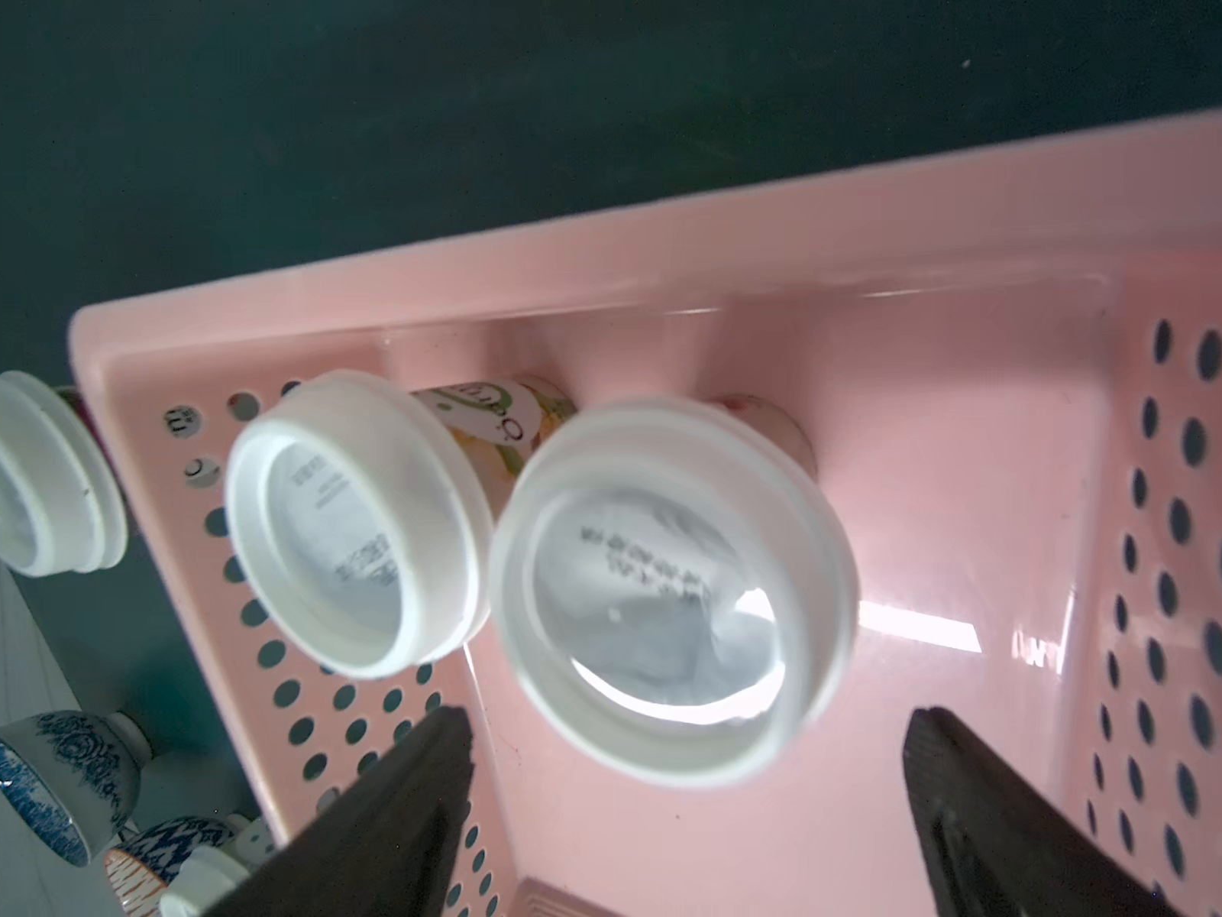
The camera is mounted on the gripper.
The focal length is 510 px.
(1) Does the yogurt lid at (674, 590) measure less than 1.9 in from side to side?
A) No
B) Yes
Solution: A)
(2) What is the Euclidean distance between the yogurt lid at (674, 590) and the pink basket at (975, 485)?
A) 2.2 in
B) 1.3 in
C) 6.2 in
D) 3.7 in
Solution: D)
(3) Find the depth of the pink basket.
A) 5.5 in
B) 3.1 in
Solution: A)
